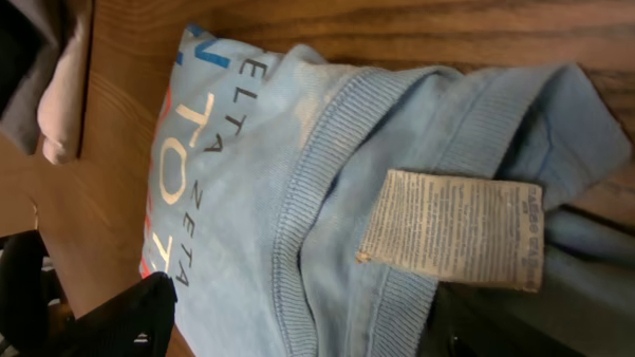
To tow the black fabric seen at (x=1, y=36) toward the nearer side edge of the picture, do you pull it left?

yes

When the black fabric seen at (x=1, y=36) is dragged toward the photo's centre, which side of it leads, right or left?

right

